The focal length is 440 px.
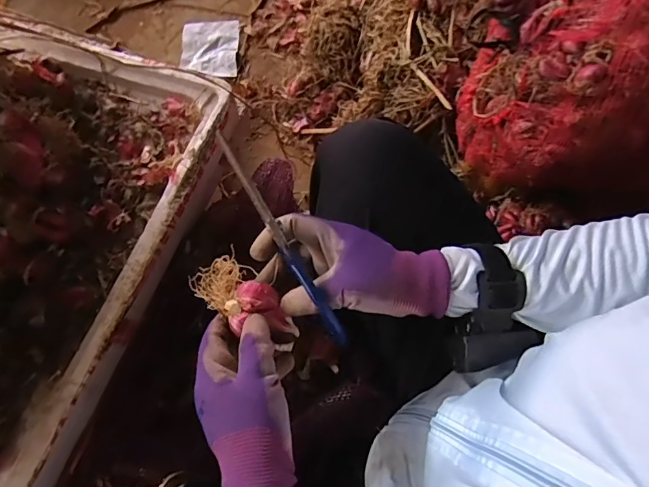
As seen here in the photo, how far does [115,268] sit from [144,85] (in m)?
0.23

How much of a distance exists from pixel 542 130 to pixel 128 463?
634 mm

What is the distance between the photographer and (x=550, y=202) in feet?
2.58

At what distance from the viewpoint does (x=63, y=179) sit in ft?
1.47

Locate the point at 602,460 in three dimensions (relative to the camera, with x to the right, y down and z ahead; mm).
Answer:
(117, 92, 200)

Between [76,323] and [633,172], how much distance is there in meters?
0.72

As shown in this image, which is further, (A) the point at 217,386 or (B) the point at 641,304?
(A) the point at 217,386

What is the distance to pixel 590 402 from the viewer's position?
0.724 ft

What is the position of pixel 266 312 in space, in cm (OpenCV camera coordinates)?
(-4.9, 5.8, 36.5)

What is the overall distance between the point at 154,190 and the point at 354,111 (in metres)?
0.49

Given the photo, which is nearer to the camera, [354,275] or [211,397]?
[211,397]

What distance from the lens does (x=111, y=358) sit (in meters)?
0.40

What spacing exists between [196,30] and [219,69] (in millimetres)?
121

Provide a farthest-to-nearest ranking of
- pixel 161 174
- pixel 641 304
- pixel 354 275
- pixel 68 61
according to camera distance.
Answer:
pixel 68 61 → pixel 161 174 → pixel 354 275 → pixel 641 304

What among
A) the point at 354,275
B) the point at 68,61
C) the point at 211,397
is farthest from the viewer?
the point at 68,61

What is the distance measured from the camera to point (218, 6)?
3.351ft

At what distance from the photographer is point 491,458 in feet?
0.80

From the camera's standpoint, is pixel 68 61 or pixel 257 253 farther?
pixel 68 61

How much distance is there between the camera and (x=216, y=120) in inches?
18.42

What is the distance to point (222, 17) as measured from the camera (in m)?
1.01

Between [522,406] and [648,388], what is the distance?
60mm

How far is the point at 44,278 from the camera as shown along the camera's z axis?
0.42m

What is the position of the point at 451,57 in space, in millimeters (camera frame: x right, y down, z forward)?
(221, -328, 807)
